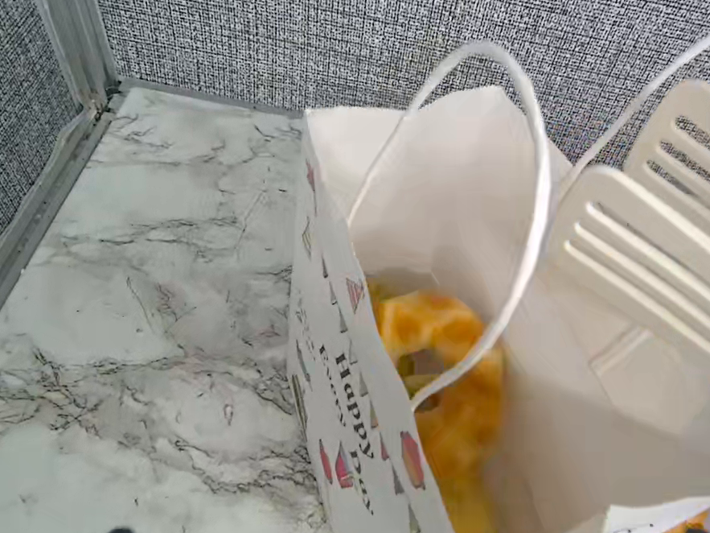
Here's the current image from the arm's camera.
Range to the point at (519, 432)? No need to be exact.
The depth is 0.32 metres.
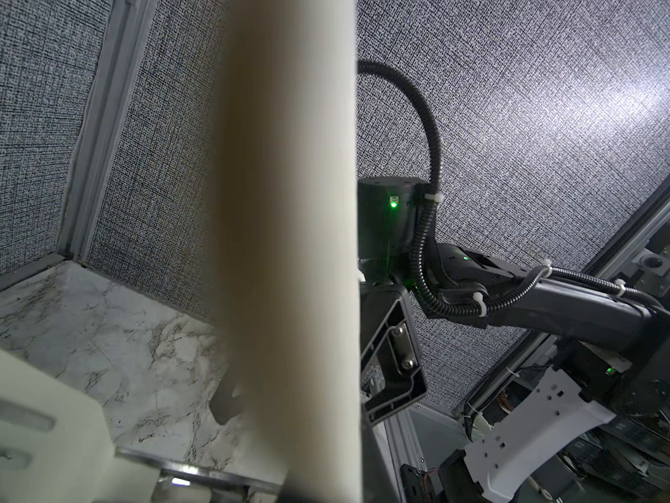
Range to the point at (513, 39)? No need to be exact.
The depth is 0.50 metres.
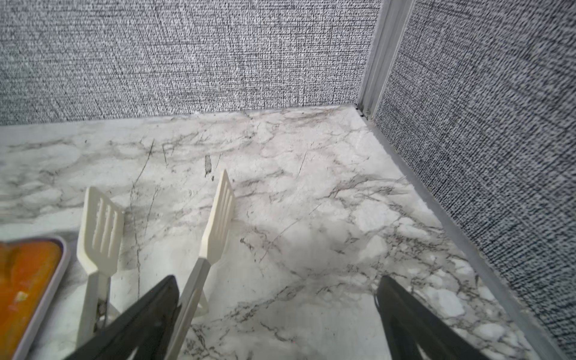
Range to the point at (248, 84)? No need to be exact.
The depth is 0.43 metres.
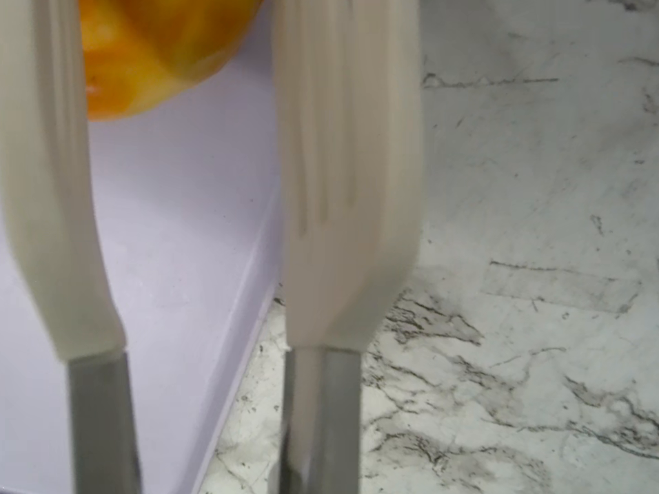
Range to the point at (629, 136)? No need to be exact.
The depth is 0.17 metres.
